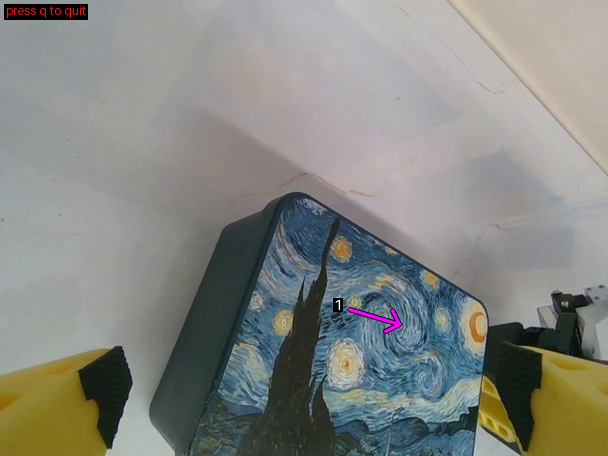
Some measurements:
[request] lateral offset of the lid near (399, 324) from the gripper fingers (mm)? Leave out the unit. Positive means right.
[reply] +49
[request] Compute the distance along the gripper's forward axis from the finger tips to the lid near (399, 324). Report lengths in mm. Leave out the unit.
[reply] 89
